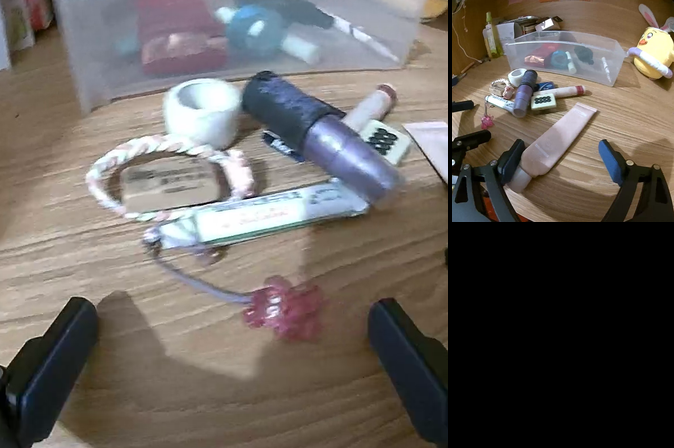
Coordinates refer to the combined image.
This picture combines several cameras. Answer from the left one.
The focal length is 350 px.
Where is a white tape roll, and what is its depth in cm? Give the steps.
Pixel: (202, 111)
Opposite edges: (162, 111), (243, 115)
Size in the image = √((243 - 162)² + (115 - 111)²) = 81 px
True size ≈ 4.0 cm
Distance = focal length · true size / size in the image = 350 · 4.0 / 81 = 17.3 cm
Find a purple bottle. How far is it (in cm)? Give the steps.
Pixel: (323, 134)
Opposite edges: (306, 158), (338, 115)
Size in the image = √((338 - 306)² + (158 - 115)²) = 54 px
True size ≈ 2.4 cm
Distance = focal length · true size / size in the image = 350 · 2.4 / 54 = 15.6 cm
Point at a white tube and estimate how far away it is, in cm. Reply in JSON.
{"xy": [273, 211], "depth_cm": 13.8}
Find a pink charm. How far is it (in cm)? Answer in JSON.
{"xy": [284, 306], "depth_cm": 12.3}
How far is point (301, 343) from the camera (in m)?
0.115
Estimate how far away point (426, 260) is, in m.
0.137
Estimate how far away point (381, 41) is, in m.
0.229
